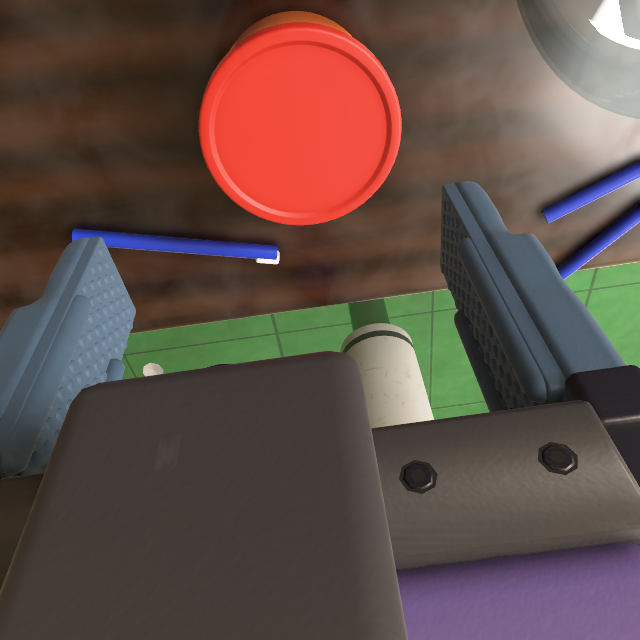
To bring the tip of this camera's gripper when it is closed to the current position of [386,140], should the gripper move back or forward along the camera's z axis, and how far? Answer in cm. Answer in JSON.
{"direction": "forward", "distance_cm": 10.3}

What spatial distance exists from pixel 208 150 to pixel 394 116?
3.52 inches

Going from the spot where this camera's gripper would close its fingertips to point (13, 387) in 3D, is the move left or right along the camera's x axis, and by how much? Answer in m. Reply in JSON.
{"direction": "left", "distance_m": 0.048}

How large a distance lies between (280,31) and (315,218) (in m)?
0.09

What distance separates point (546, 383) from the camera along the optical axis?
9.0 centimetres

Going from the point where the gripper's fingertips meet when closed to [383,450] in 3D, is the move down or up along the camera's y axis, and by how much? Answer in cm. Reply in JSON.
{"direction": "down", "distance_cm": 3.8}

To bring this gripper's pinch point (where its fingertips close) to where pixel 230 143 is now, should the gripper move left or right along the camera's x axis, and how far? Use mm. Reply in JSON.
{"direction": "left", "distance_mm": 31}

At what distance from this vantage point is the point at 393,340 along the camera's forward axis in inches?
31.11

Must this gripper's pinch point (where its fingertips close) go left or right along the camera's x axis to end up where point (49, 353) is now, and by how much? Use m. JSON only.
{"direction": "left", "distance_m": 0.045}

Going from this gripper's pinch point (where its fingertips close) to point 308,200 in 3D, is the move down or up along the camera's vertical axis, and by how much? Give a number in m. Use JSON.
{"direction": "up", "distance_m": 0.042}

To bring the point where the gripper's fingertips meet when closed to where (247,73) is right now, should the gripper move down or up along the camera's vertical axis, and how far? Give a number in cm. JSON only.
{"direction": "up", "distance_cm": 8.8}

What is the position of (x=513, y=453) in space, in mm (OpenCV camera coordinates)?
(25, 17, 69)

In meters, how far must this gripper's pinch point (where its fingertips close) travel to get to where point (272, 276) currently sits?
0.23

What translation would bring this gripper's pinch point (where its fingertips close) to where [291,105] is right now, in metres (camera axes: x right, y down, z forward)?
(-0.001, -0.079, 0.089)

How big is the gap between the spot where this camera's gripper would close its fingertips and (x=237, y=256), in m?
0.21

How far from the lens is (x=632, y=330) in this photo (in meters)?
1.53

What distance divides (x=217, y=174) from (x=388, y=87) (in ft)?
0.30

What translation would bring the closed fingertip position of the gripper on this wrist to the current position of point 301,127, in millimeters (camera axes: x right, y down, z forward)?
(3, -71, 96)

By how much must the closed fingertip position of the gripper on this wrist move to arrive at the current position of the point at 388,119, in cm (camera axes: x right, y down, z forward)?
(4.4, -7.5, 9.6)

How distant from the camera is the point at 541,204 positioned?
0.36 meters
